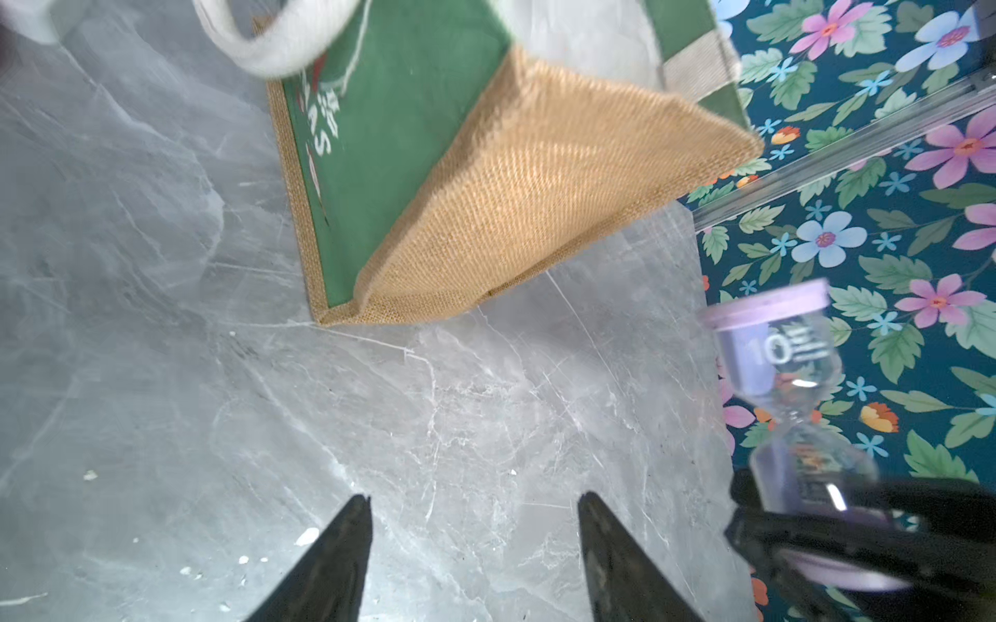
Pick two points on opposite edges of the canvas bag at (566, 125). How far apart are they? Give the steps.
Actual size ≈ 30.8 cm
Edges: (287, 182), (735, 92)
Size in pixels = √((735 − 287)² + (182 − 92)²) = 457 px
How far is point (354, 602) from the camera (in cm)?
8.2
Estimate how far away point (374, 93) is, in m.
0.137
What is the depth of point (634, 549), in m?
0.073
